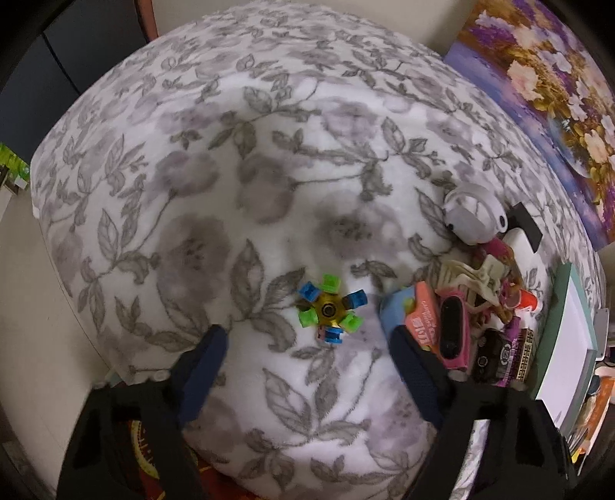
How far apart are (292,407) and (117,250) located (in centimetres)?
19.0

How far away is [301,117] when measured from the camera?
0.196m

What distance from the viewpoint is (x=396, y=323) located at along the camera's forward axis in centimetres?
14.7

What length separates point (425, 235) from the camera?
18.2 centimetres

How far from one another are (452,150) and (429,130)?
0.112 feet

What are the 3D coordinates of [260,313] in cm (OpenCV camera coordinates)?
(-3.2, 3.4, 15.8)

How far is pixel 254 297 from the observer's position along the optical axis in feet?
0.525

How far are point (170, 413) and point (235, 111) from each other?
24.3cm

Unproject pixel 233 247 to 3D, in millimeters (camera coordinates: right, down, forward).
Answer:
(-53, -12, 166)

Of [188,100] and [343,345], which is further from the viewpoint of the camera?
[188,100]

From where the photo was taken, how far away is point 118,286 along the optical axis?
0.150 m

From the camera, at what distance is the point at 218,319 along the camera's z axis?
0.507ft

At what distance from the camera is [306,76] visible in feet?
0.687

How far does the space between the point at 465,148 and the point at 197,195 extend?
297 millimetres

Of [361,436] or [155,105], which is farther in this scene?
[155,105]

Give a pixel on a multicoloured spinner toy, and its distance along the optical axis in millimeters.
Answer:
(331, 310), 139 millimeters

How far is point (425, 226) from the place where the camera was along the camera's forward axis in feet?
0.604

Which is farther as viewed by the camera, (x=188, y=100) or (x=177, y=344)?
(x=188, y=100)
